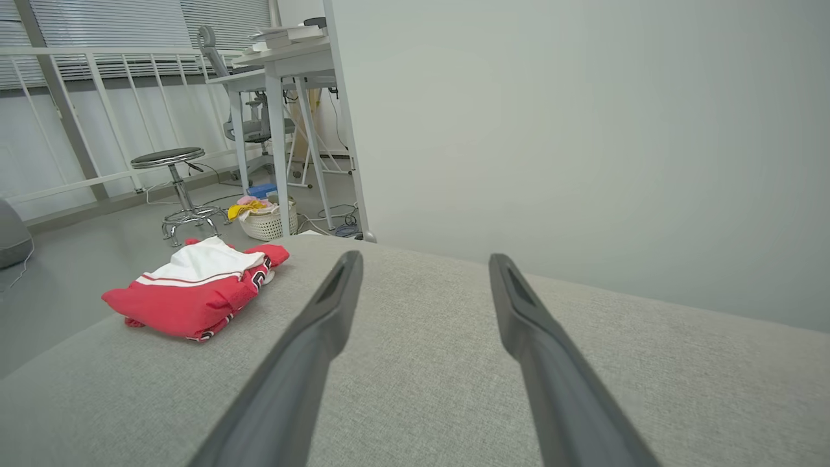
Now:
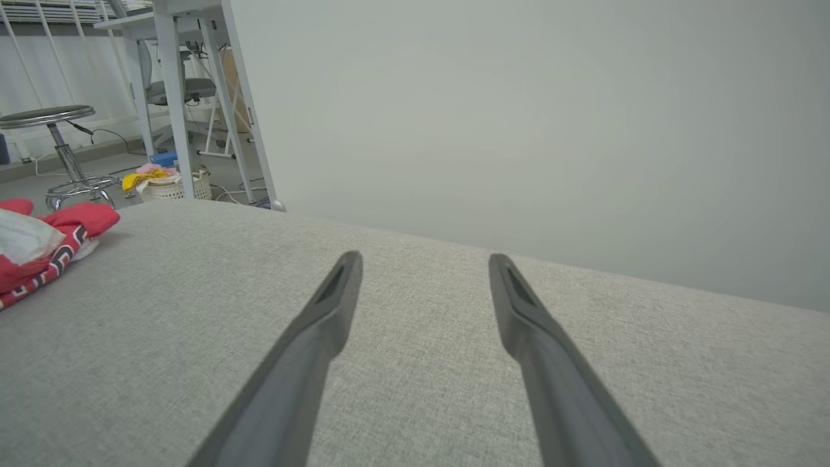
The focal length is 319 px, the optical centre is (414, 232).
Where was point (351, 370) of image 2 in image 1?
[502, 367]
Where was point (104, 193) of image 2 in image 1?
[209, 221]
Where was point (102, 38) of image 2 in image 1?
[200, 86]
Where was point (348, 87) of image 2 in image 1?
[441, 140]
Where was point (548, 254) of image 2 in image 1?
[625, 282]
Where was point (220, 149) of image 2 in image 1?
[297, 179]
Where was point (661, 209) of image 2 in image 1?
[734, 244]
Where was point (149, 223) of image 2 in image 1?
[302, 255]
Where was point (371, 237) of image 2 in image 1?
[480, 269]
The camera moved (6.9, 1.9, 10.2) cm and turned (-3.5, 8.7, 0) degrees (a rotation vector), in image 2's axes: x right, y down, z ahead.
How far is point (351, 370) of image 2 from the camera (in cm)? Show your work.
In image 1: (502, 367)
Lens distortion: small
With the camera's turn undone = (502, 367) rotated by (3.5, -8.7, 0) degrees = (450, 341)
Shift in x = 450 - 351 = 99 px
Pixels from centre = 450 - 414 = 36 px
Depth = (focal length × move right - pixels from centre × move ahead) / shift = (319 × 6.9 - 36 × 10.2) / 99 = (2201.1 - 367.2) / 99 = 1833.9 / 99 = 18.5 cm
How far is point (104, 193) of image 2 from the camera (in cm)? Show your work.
In image 1: (209, 221)
Lens distortion: too large to triangulate
Depth by eye ≈ 142.2 cm
